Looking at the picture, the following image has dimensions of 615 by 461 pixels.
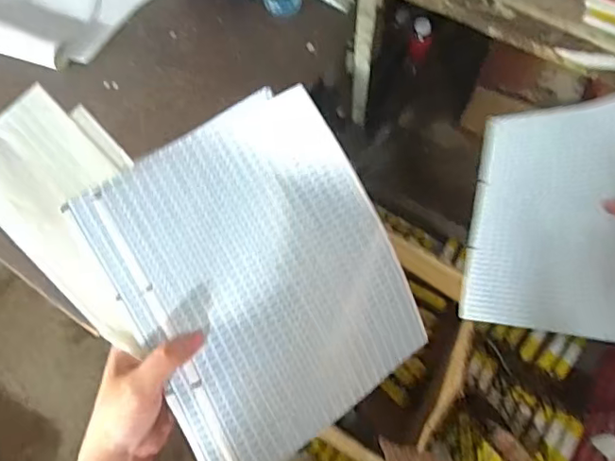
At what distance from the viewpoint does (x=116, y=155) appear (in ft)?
1.153

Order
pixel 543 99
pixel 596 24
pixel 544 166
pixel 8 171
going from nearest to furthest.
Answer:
pixel 8 171
pixel 544 166
pixel 596 24
pixel 543 99

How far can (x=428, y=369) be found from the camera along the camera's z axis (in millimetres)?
1163

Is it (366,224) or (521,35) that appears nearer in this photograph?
(366,224)

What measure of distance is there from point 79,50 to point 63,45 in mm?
29

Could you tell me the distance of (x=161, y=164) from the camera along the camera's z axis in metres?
0.354

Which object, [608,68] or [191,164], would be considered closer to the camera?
[191,164]

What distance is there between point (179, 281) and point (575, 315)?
0.315 meters

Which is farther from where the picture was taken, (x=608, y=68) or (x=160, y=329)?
(x=608, y=68)

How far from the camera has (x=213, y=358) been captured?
355mm

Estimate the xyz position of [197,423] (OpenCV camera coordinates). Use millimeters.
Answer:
(-69, 119, 351)

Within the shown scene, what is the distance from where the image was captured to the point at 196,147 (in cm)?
35.7

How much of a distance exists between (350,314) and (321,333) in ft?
0.076

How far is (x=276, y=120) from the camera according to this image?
0.349 m

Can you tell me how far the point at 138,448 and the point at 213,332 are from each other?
9.0cm

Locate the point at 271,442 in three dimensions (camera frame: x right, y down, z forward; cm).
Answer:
(-2.3, 13.0, 35.2)

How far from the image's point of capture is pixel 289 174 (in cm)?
36.2

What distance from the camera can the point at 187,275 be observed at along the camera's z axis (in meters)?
0.357

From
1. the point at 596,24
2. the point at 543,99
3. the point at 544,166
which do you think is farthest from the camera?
the point at 543,99

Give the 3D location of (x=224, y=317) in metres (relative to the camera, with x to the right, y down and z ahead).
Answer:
(-0.054, 0.055, 0.356)

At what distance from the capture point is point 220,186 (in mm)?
359

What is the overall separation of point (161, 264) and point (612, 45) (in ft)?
2.032

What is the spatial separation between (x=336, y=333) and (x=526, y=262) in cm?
20.9
